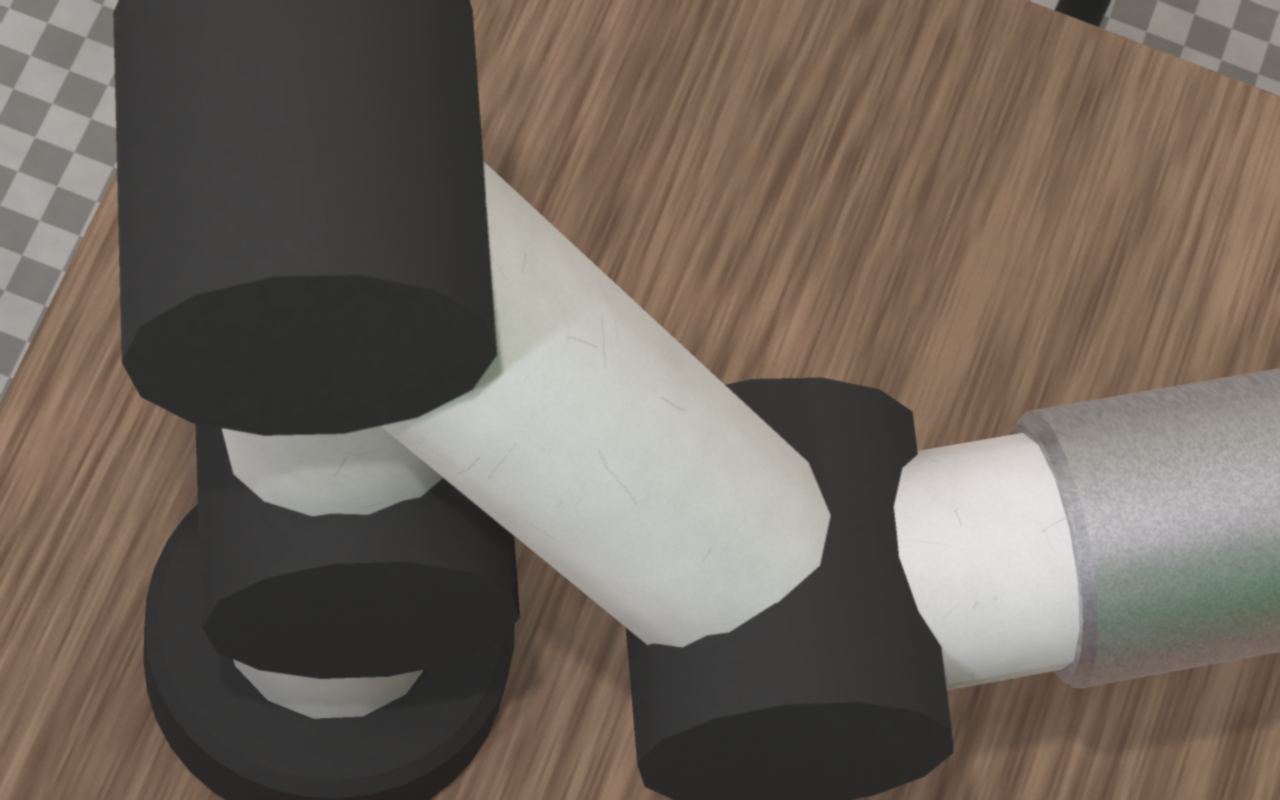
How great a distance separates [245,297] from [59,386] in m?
0.35

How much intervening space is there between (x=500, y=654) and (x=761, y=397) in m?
0.16

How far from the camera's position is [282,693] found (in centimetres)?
102.6

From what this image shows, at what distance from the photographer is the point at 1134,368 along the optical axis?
45.51 inches

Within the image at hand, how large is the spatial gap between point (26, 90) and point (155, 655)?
1105mm

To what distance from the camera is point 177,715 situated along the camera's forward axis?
40.65 inches

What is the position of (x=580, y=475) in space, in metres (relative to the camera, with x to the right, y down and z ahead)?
(-0.014, 0.017, 0.852)

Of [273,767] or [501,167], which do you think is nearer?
[273,767]

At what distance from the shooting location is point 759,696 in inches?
35.10

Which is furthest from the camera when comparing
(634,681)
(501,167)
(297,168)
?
(501,167)

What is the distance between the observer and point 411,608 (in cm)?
93.0

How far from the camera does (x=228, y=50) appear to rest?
2.569 ft

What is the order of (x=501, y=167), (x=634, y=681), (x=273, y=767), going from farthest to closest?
(x=501, y=167) > (x=273, y=767) > (x=634, y=681)

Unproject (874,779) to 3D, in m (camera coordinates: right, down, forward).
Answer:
(0.060, 0.097, 0.945)

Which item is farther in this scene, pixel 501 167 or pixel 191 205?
pixel 501 167

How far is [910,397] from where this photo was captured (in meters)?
1.14

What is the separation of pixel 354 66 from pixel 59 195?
1.31 m

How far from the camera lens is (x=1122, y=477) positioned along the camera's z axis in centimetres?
92.4

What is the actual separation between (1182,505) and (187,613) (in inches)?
11.48

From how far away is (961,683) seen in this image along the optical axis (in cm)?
94.1

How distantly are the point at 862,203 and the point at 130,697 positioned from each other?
28.2cm

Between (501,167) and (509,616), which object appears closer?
(509,616)

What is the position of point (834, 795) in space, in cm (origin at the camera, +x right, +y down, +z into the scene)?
(5.0, 10.2, 95.4)
